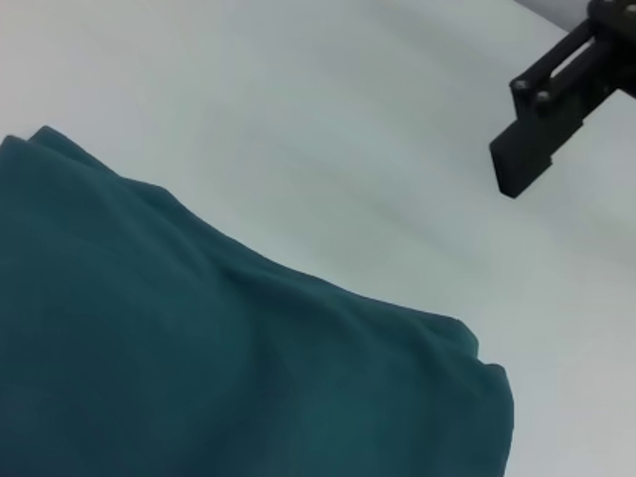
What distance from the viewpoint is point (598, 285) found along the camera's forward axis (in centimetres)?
52.2

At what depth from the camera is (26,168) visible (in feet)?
1.34

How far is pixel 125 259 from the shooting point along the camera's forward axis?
15.57 inches

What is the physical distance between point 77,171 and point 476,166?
24.9 cm

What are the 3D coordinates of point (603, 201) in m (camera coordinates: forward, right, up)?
(0.588, 0.174, 0.022)

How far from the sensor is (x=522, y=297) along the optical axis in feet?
1.60

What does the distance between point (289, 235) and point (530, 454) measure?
0.485 ft

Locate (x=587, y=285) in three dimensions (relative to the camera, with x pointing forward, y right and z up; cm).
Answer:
(51.8, 14.6, -2.6)

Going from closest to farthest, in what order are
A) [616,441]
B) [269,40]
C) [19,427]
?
[19,427]
[616,441]
[269,40]

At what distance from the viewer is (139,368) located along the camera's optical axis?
35.9 cm

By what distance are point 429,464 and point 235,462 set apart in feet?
0.26

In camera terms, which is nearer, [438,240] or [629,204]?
[438,240]

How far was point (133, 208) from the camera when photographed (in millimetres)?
418

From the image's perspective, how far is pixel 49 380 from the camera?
338 millimetres

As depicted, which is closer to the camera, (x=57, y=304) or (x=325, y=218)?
(x=57, y=304)

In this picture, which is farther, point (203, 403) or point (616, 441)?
point (616, 441)

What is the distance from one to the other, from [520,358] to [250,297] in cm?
13.9

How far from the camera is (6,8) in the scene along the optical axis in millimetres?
487

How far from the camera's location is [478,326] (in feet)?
1.50

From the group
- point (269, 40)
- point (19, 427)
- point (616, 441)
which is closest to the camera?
point (19, 427)

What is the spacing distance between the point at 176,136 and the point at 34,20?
0.10 metres

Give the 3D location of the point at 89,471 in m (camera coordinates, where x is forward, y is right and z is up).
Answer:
(0.319, -0.080, -0.082)

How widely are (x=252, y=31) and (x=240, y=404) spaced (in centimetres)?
28.1
